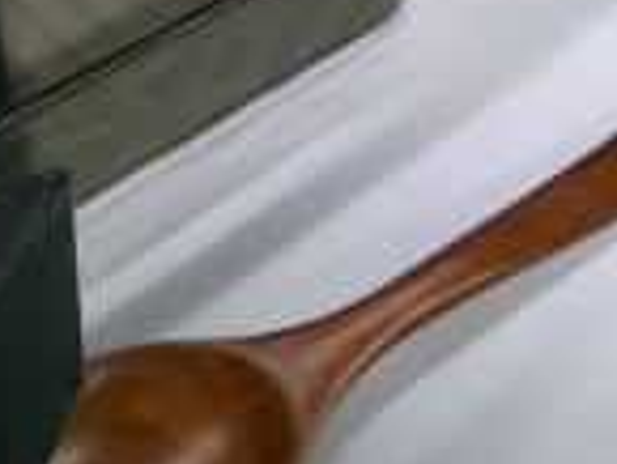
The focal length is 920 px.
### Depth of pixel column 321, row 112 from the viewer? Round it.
Approximately 19 cm.

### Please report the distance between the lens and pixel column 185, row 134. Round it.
About 18 cm from the camera.

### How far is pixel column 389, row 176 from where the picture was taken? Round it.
Depth: 18 cm.

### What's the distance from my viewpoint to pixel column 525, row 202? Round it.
17 cm from the camera.

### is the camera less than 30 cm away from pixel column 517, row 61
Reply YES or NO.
YES

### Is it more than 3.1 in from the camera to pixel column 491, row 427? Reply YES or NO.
YES

